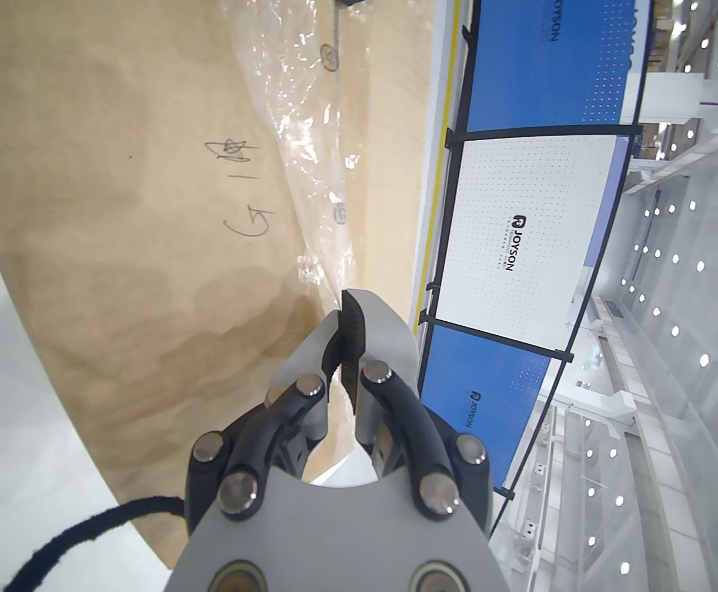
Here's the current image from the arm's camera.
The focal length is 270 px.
- the surface at x=401, y=153 vs the crinkled tape at x=303, y=140 nearer: the crinkled tape at x=303, y=140
- camera depth of the surface at x=123, y=186: 8 cm
- the surface at x=593, y=260 observed depth: 173 cm
- depth at the surface at x=279, y=544: 5 cm
- estimated depth of the surface at x=299, y=123: 12 cm
